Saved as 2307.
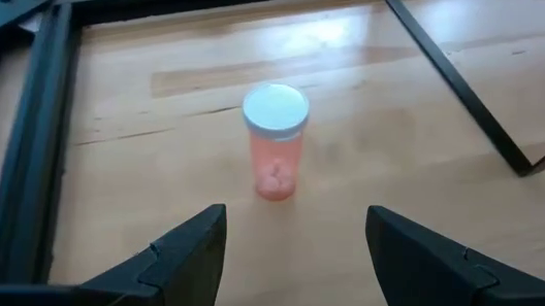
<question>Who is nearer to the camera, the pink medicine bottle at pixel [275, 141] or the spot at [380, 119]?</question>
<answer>The pink medicine bottle at pixel [275, 141] is closest.</answer>
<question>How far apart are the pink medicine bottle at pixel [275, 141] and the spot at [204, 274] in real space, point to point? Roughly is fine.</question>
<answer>Best guess: 6 centimeters.</answer>
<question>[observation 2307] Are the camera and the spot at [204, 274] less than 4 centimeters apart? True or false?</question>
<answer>false</answer>
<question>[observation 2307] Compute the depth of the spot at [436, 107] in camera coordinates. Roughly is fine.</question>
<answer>Estimated at 21 centimeters.</answer>
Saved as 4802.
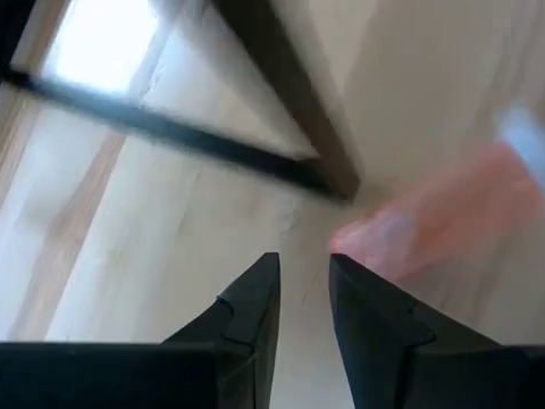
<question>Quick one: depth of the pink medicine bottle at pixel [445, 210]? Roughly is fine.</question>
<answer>Its depth is about 12 centimeters.</answer>
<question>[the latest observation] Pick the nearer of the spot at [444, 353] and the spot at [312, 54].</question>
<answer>Going with the spot at [444, 353].</answer>
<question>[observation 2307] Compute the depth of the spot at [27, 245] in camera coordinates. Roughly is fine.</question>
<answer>Somewhere near 14 centimeters.</answer>
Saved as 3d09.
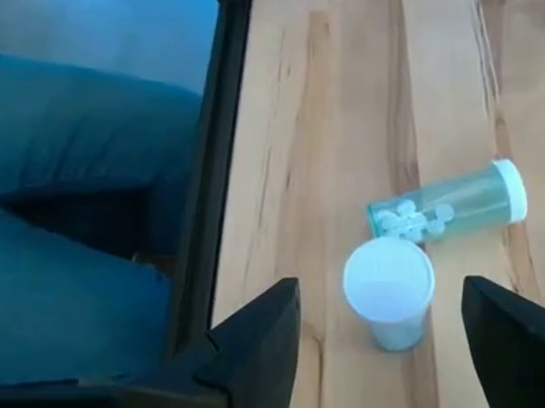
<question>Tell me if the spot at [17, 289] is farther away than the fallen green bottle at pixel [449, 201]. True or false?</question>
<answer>true</answer>
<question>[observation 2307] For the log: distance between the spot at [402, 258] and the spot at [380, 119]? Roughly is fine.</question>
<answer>roughly 14 centimeters</answer>
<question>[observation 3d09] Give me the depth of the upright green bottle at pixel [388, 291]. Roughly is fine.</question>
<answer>About 12 centimeters from the camera.</answer>
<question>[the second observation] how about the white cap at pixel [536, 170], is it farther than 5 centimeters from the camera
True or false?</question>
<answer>true</answer>
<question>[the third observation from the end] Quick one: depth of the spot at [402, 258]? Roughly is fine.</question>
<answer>The spot at [402, 258] sits about 8 centimeters away.</answer>
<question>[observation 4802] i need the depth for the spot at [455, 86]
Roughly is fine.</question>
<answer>The spot at [455, 86] sits about 12 centimeters away.</answer>
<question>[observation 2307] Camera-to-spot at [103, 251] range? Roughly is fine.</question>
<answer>It's roughly 16 centimeters from the lens.</answer>
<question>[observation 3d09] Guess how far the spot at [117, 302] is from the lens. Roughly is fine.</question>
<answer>That's 51 centimeters.</answer>
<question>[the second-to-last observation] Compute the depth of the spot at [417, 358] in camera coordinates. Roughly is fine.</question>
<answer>6 centimeters, roughly.</answer>
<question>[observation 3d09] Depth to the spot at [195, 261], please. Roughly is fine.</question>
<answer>21 centimeters.</answer>
